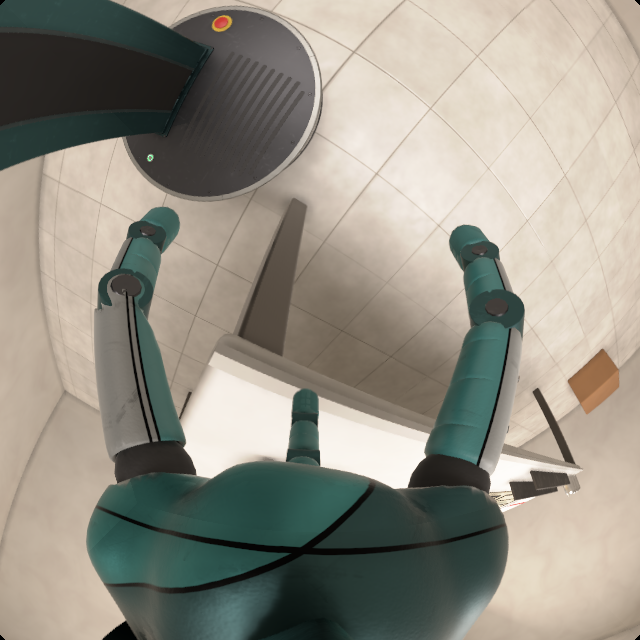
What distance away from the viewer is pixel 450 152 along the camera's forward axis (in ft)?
2.329

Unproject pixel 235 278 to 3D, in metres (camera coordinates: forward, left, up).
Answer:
(1.026, 0.334, 0.164)

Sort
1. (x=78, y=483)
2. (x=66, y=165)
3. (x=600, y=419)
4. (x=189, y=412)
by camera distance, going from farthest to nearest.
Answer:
(x=600, y=419)
(x=78, y=483)
(x=66, y=165)
(x=189, y=412)

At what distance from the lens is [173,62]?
0.296m

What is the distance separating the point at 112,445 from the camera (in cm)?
4.1

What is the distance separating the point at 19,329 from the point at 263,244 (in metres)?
1.588

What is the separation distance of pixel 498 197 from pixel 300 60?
2.690ft

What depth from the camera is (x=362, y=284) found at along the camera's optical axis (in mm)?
1043

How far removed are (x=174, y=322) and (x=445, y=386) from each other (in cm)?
152.4

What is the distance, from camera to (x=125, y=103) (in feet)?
0.902

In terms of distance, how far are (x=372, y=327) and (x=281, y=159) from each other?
817 millimetres

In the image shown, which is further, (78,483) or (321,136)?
(78,483)

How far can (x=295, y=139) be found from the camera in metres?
0.516

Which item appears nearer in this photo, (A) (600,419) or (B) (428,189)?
(B) (428,189)

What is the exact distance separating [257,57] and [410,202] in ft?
2.161

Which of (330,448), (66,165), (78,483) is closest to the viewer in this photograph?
(330,448)

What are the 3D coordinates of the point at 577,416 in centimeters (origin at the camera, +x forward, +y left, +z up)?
(182.0, -275.1, -103.1)

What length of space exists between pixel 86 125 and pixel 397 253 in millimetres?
979

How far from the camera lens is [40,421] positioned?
1270mm

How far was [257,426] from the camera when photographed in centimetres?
29.8

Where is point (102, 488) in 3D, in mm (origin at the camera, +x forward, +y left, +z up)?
(1411, 1804, -1397)

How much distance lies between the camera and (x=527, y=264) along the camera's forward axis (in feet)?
3.123
